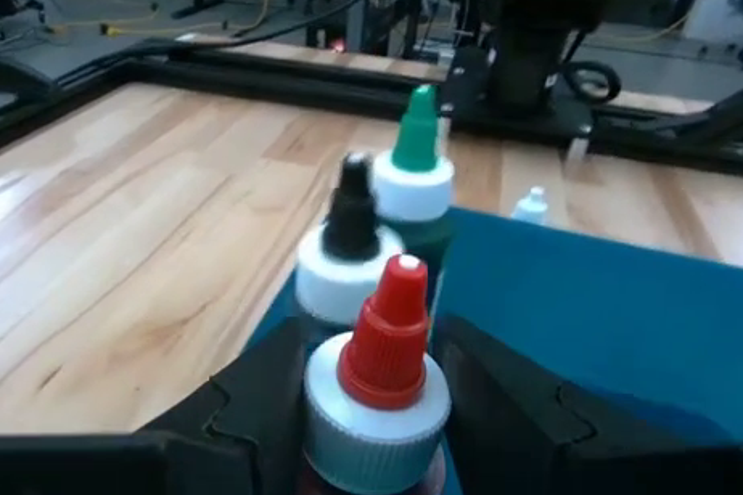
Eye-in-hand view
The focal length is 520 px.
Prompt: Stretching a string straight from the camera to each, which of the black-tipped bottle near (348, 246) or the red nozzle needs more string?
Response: the black-tipped bottle

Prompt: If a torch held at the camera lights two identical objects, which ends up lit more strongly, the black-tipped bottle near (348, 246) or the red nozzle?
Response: the red nozzle

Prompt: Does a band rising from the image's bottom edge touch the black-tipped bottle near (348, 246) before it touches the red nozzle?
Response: no

